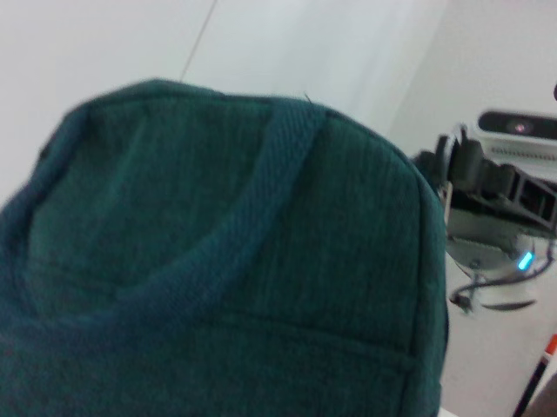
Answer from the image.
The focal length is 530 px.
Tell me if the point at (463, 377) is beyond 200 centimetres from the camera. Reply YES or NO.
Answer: NO
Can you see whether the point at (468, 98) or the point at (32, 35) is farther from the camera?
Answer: the point at (468, 98)
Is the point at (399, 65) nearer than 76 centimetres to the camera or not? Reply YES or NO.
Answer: NO
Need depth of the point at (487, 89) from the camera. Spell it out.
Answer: one hundred sixty-two centimetres
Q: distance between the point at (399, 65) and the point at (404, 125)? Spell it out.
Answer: twenty-six centimetres
